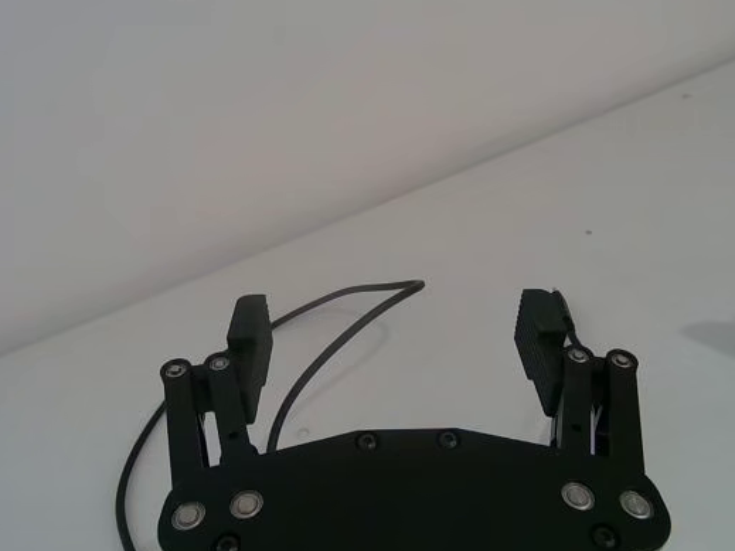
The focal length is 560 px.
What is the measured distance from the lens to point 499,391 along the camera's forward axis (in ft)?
1.259

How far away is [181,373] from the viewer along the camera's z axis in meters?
0.151

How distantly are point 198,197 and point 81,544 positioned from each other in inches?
12.09

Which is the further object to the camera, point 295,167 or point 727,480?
point 295,167

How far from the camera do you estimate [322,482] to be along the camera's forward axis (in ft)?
0.355

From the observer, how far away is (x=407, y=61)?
0.576 metres

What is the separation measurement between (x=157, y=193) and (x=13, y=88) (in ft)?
0.450

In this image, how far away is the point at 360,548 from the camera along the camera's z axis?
0.097 meters

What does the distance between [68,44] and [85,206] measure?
13.5 centimetres

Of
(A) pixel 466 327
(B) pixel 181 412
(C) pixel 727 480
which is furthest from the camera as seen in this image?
(A) pixel 466 327

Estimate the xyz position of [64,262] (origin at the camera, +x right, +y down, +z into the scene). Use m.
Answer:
(-0.276, -0.012, 0.509)

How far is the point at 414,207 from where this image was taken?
605mm

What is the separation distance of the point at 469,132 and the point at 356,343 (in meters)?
0.317

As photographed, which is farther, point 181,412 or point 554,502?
point 181,412

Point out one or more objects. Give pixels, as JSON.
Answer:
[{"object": "data cable", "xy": [334, 309]}]

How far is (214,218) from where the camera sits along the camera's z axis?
55.4 cm

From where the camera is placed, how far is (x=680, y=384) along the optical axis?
35.4 centimetres

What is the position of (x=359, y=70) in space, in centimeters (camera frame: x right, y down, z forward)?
(-0.8, -20.6, 56.0)
